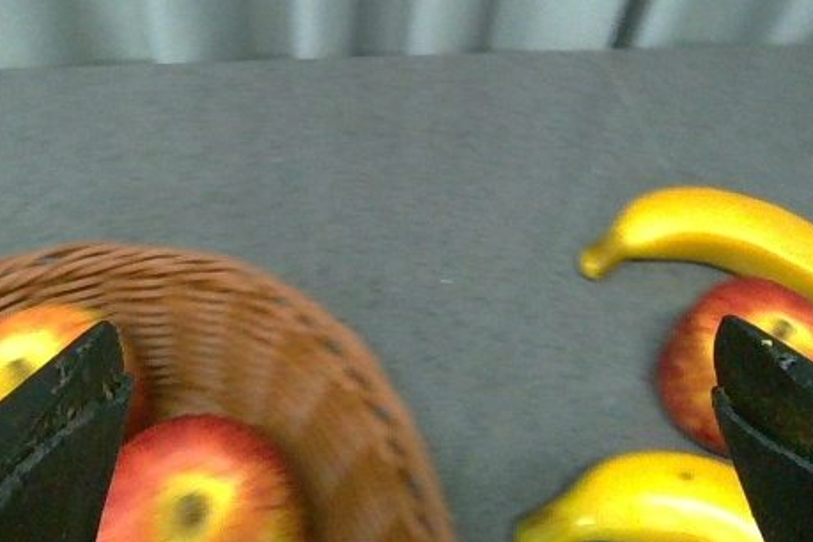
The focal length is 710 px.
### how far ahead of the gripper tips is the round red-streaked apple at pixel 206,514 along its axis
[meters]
0.059

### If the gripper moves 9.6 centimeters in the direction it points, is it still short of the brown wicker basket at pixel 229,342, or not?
yes

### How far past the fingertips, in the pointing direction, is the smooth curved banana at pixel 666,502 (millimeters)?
93

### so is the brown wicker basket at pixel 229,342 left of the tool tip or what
yes

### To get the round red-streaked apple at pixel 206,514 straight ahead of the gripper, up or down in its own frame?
down

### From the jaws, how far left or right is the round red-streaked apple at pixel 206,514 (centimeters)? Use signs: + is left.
5.0

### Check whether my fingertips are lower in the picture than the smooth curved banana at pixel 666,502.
no

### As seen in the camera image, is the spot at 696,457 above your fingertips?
no

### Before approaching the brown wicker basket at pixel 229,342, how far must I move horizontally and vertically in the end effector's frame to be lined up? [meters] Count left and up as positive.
(0.055, -0.134)

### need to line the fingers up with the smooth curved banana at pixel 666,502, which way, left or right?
right

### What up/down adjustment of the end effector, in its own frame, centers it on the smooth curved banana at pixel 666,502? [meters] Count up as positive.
-0.171

